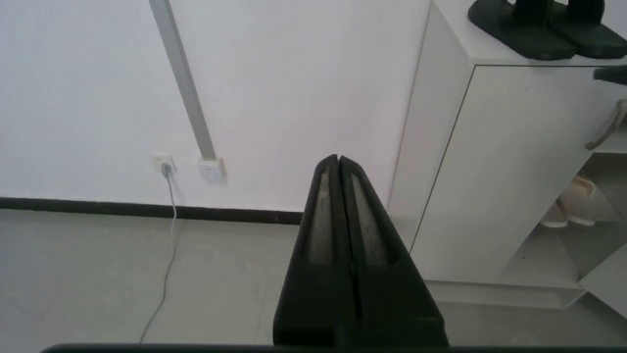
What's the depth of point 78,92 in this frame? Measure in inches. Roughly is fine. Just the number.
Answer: 31
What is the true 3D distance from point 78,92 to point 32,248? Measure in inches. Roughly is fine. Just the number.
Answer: 23
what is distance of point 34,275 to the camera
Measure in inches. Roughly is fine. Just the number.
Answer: 38
